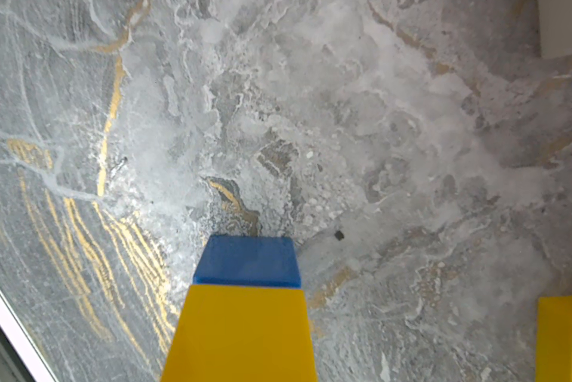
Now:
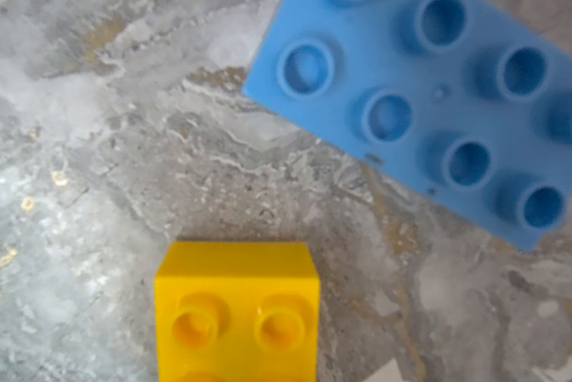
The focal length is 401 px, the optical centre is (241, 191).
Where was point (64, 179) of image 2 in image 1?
[505, 229]
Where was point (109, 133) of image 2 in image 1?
[542, 204]
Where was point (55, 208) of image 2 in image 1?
[493, 246]
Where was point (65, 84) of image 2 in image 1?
[522, 172]
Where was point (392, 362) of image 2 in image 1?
out of view
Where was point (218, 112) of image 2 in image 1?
out of view
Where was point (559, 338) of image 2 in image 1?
out of view
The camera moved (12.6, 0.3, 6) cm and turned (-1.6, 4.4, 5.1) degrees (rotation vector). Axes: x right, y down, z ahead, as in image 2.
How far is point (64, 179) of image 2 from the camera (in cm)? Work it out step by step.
Same point in image 1: (505, 229)
Lens distortion: small
Corrected for the turn = (505, 229) rotated by (1.6, -4.4, -5.1) degrees = (464, 195)
Shift in x = 464 − 64 = 400 px
Pixels from centre = 464 − 241 = 223 px
Depth = (focal length × move right − pixels from centre × move ahead) ÷ shift = (401 × 12.6 − 223 × 6) ÷ 400 = (5052.6 − 1338) ÷ 400 = 3714.6 ÷ 400 = 9.3 cm
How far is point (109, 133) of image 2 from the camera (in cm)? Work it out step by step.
Same point in image 1: (542, 204)
Lens distortion: small
Corrected for the turn = (542, 204) rotated by (1.6, -4.4, -5.1) degrees = (496, 168)
Shift in x = 496 − 109 = 387 px
Pixels from centre = 496 − 241 = 255 px
Depth = (focal length × move right − pixels from centre × move ahead) ÷ shift = (401 × 12.6 − 255 × 6) ÷ 387 = (5052.6 − 1530) ÷ 387 = 3522.6 ÷ 387 = 9.1 cm
